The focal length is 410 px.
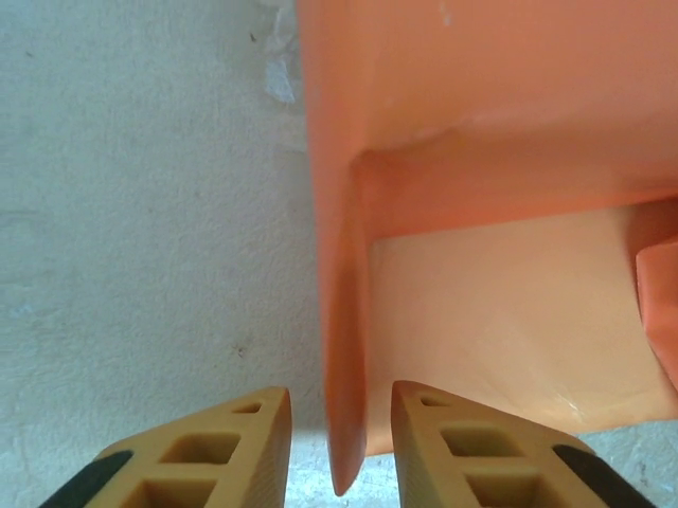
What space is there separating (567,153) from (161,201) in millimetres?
106

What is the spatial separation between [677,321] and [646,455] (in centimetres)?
4.0

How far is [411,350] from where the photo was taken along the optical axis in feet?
0.370

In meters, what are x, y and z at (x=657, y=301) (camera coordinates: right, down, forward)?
(0.090, 0.014, 0.114)

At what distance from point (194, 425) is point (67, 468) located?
0.209 ft

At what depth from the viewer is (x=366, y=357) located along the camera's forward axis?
0.112 metres

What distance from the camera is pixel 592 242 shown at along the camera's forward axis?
0.115 meters

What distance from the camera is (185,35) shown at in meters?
0.107

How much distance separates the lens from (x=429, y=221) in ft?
0.361

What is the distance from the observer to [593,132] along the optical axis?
0.350 ft

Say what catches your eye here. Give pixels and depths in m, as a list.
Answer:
- paper (477, 106): 0.107 m

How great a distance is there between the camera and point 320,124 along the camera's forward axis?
0.109m

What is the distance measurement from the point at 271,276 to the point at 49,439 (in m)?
0.073

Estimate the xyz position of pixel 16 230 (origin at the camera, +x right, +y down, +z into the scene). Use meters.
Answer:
(-0.082, -0.005, 0.105)

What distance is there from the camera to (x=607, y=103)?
0.354 feet
